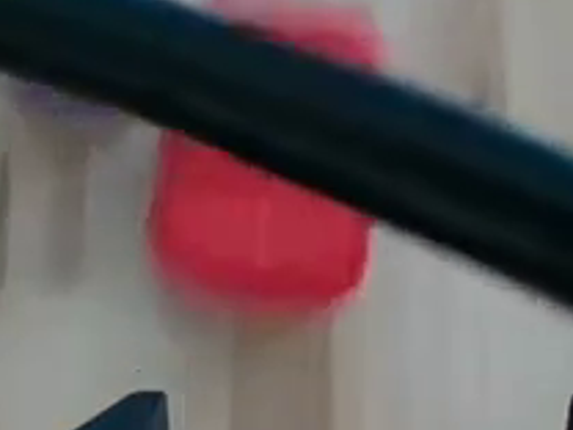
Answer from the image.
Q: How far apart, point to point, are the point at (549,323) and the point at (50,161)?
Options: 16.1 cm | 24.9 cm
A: 16.1 cm
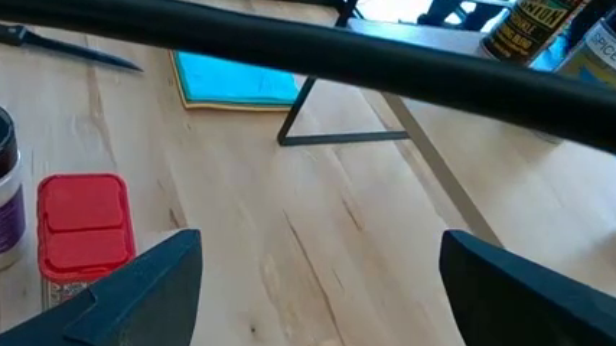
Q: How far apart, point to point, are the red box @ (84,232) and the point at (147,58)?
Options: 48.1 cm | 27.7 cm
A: 27.7 cm
